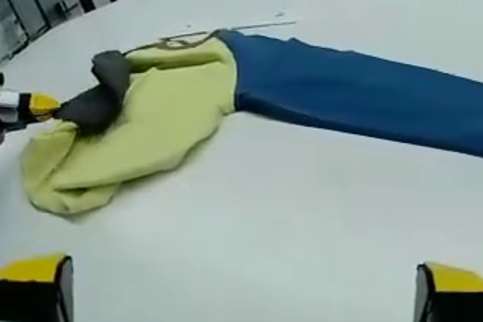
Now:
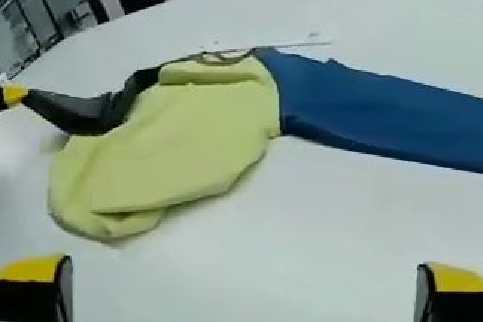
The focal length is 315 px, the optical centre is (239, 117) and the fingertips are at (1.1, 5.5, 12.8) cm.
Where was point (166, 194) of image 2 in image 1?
[120, 170]
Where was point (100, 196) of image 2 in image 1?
[62, 174]
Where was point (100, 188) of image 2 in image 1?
[64, 167]
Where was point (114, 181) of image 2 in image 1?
[75, 160]
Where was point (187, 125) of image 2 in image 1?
[148, 106]
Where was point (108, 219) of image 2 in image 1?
[66, 196]
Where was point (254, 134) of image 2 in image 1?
[209, 112]
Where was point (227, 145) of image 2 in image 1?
[182, 123]
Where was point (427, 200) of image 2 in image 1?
[381, 176]
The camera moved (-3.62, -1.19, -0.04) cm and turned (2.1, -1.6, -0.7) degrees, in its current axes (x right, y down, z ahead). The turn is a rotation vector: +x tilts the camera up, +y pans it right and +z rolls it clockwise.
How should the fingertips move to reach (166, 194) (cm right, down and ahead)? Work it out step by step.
Same point in image 1: (120, 170)
Lens distortion: too large to triangulate
Depth ≈ 27.7 cm
Right of the camera ≈ -6.7 cm
Down from the camera ≈ 7.1 cm
From the fingertips = (right, down, depth) − fingertips = (-6.7, 7.1, 27.7) − (1.1, 5.5, 12.8) = (-7.8, 1.6, 14.9) cm
Would the fingertips close on that exact spot? no
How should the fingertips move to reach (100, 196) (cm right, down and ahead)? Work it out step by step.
Same point in image 1: (62, 174)
Lens distortion: too large to triangulate
Depth ≈ 29.5 cm
Right of the camera ≈ -14.3 cm
Down from the camera ≈ 8.2 cm
From the fingertips = (right, down, depth) − fingertips = (-14.3, 8.2, 29.5) − (1.1, 5.5, 12.8) = (-15.4, 2.7, 16.7) cm
Would the fingertips close on that exact spot? no
